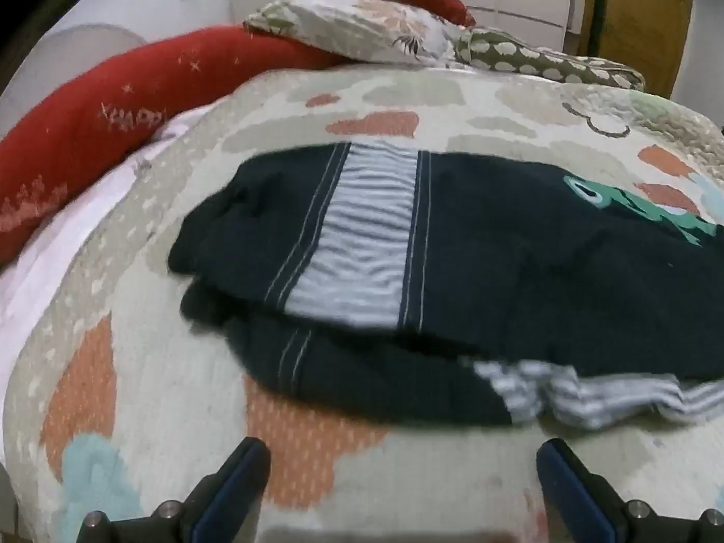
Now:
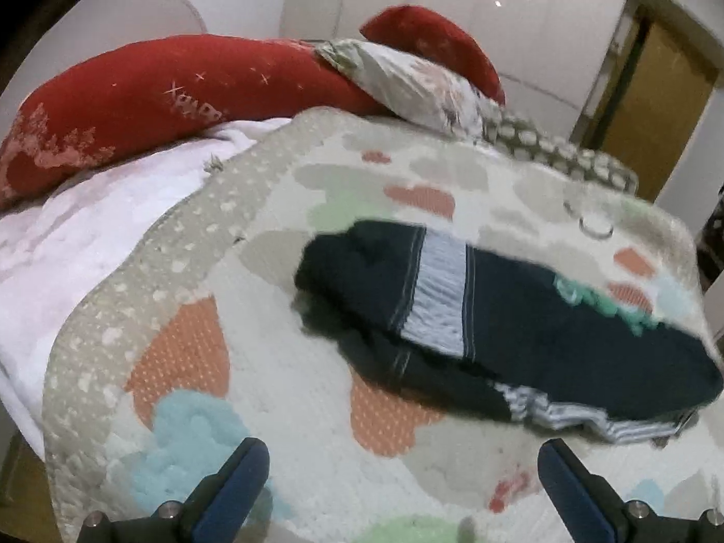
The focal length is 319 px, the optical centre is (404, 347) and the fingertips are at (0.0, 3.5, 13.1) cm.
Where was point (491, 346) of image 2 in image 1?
[456, 297]
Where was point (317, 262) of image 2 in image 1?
[190, 235]
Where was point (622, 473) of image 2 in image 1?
[706, 467]
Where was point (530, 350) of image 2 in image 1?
[532, 295]
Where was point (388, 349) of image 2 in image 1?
[274, 336]
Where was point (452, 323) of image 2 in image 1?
[391, 266]
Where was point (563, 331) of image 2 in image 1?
[586, 257]
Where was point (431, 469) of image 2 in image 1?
[366, 526]
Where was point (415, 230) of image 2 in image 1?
[331, 149]
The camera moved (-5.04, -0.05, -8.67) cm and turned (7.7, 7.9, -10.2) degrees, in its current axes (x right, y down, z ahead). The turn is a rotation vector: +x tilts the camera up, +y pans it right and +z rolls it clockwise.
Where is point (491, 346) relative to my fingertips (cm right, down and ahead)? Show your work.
Same point in image 1: (456, 297)
Lens distortion: small
Without the rotation = (456, 297) rotated by (-7.7, -7.9, 10.2) degrees = (415, 346)
Shift in x = 415 − 491 = -76 px
Pixels from centre = 415 − 404 = 11 px
Depth = (focal length × move right − pixels from centre × move ahead) / shift = (319 × (-5.04) − 11 × (-8.67)) / (-76) = (-1607.76 − (-95.37)) / (-76) = -1512.39 / (-76) = 19.9 cm
Right of the camera ≈ 5.6 cm
Down from the camera ≈ -0.1 cm
From the fingertips = (right, down, depth) − fingertips = (5.6, -0.1, 19.9) − (0.0, 3.5, 13.1) = (5.6, -3.6, 6.8) cm
If I closed now, would that point be between the fingertips? no
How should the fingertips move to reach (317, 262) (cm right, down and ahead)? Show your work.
Same point in image 1: (190, 235)
Lens distortion: too large to triangulate
Estimated depth ≈ 19.7 cm
Right of the camera ≈ -5.7 cm
Down from the camera ≈ -5.5 cm
From the fingertips = (right, down, depth) − fingertips = (-5.7, -5.5, 19.7) − (0.0, 3.5, 13.1) = (-5.7, -9.0, 6.6) cm
If I closed now, would that point be between the fingertips? no
